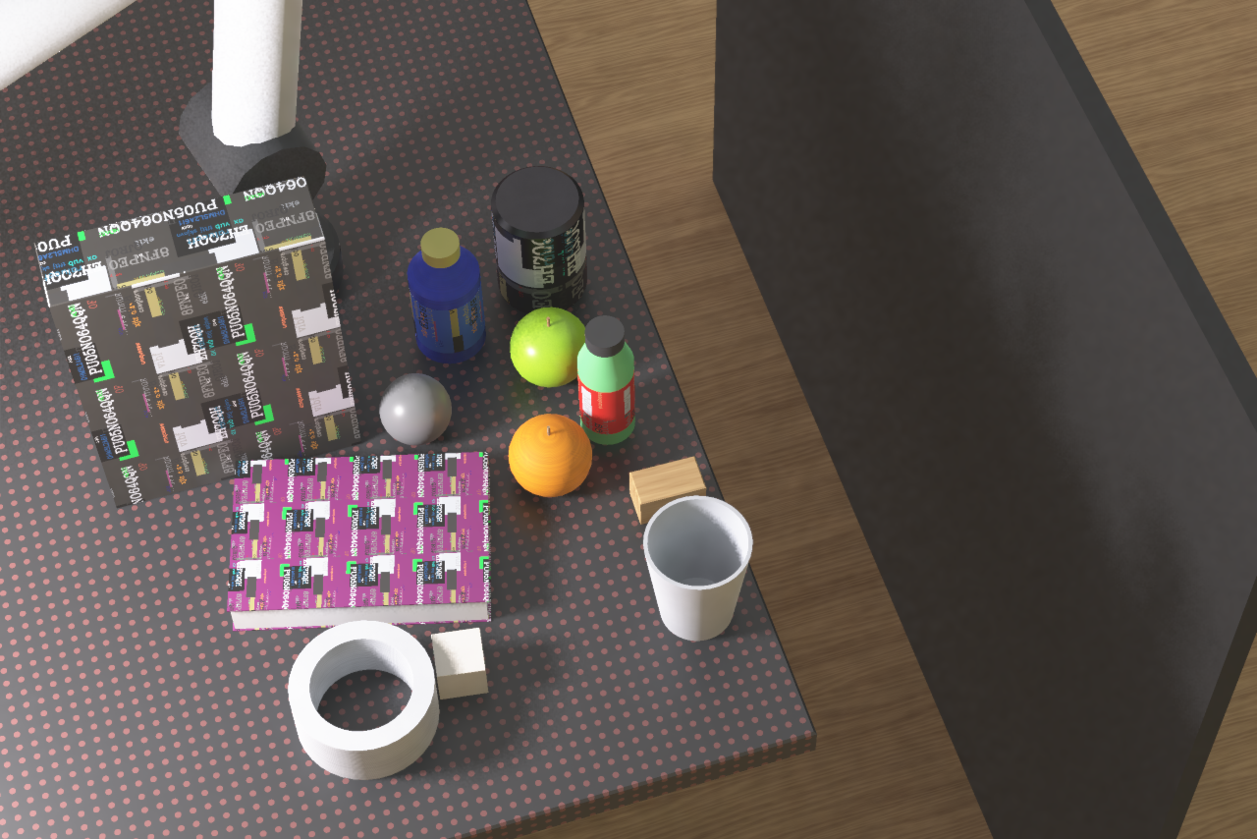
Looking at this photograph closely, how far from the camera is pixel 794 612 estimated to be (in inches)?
118.71

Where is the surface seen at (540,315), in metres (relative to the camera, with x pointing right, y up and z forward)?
(-0.070, 0.082, 2.065)

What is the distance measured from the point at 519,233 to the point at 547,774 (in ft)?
1.412

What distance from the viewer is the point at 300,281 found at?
6.161 ft

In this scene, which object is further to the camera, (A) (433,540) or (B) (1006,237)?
(B) (1006,237)

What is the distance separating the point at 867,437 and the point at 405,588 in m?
1.071

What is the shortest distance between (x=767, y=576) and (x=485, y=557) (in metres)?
1.105

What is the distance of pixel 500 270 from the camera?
2.113 metres

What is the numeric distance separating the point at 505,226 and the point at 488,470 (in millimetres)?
192

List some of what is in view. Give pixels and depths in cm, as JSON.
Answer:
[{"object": "block", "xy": [460, 663], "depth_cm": 191.8}, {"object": "bottle", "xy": [606, 382], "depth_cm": 199.4}]

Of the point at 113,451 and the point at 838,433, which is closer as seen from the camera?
the point at 113,451

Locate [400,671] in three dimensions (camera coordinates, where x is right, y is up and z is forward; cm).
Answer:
(-17.0, -18.8, 194.2)

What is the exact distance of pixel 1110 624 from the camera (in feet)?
7.448

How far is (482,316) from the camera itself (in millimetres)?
2095

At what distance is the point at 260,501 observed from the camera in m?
2.004

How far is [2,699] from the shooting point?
1.948 m

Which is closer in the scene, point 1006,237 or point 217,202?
point 217,202

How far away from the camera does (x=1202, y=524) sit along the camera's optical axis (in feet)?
6.533
